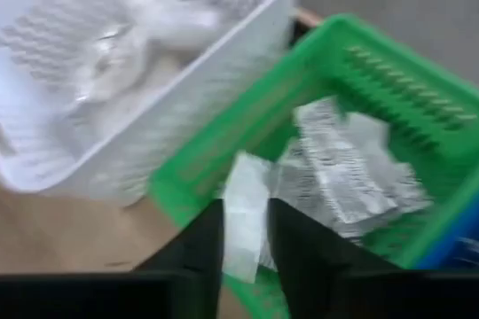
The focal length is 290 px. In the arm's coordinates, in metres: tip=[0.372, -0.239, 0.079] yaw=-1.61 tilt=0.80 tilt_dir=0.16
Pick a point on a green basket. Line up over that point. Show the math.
Green basket: at (346, 62)
Where the gripper would land: (266, 241)
Offset right in the picture ~ 0.057 m
Offset up in the picture ~ 0.100 m
Picture right, in the arm's axes = (cos(yaw), sin(yaw)) = (cos(-1.61), sin(-1.61)) = (-0.039, -0.999)
Picture up, in the arm's axes = (-sin(yaw), cos(yaw)) = (0.999, -0.039)
Move = offset right * picture right + offset up * picture up = 0.057 * (-0.039, -0.999) + 0.100 * (0.999, -0.039) = (0.098, -0.061) m
Target = tip + move = (0.372, -0.239) + (0.098, -0.061) = (0.470, -0.300) m
Distance to move = sqrt(0.098**2 + (-0.061)**2) = 0.115 m
Already lined up (within 0.02 m)? 0.115 >= 0.02, so no
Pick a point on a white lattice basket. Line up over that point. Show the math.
White lattice basket: at (7, 43)
Where the gripper would land: (266, 241)
Offset right in the picture ~ -0.167 m
Offset up in the picture ~ 0.125 m
Picture right, in the arm's axes = (cos(yaw), sin(yaw)) = (cos(-1.61), sin(-1.61)) = (-0.039, -0.999)
Picture up, in the arm's axes = (-sin(yaw), cos(yaw)) = (0.999, -0.039)
Move = offset right * picture right + offset up * picture up = -0.167 * (-0.039, -0.999) + 0.125 * (0.999, -0.039) = (0.131, 0.162) m
Target = tip + move = (0.372, -0.239) + (0.131, 0.162) = (0.503, -0.077) m
Distance to move = sqrt(0.131**2 + 0.162**2) = 0.208 m
Already lined up (within 0.02 m)? 0.208 >= 0.02, so no
